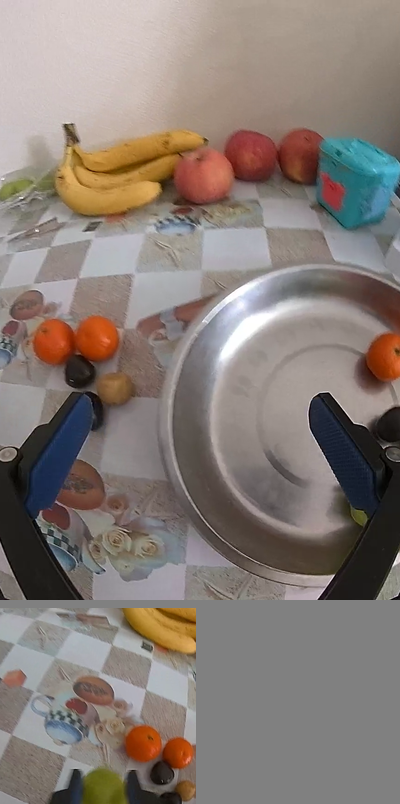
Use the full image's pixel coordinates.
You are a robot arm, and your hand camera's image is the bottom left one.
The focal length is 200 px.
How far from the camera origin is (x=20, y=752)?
194 millimetres

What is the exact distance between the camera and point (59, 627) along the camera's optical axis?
29.7cm

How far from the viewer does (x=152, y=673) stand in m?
0.283

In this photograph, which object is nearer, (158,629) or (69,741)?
(69,741)

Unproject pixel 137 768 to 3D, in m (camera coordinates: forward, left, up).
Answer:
(0.211, -0.045, -0.070)

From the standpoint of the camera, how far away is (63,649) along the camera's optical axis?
0.274 metres

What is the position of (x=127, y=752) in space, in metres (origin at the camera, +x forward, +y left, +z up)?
(0.218, -0.033, -0.053)

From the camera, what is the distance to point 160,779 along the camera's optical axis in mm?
192

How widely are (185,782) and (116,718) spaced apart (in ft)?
0.364

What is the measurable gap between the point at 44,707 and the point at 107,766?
0.327 feet

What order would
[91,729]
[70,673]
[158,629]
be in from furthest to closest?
[158,629]
[70,673]
[91,729]

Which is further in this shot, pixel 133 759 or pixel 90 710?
pixel 90 710

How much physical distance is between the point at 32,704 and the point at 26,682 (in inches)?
1.34

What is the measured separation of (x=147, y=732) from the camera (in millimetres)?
200

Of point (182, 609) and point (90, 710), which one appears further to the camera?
point (182, 609)

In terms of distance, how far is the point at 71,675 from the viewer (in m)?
0.255

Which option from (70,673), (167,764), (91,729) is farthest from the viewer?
(70,673)

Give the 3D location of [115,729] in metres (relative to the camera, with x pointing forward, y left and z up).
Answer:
(0.230, -0.021, -0.027)

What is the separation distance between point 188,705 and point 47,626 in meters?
0.247

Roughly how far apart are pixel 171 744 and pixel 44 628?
24.8 centimetres

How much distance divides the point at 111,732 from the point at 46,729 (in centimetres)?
7.5

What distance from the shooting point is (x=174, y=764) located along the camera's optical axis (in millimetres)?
200

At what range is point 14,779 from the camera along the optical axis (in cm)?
17.8
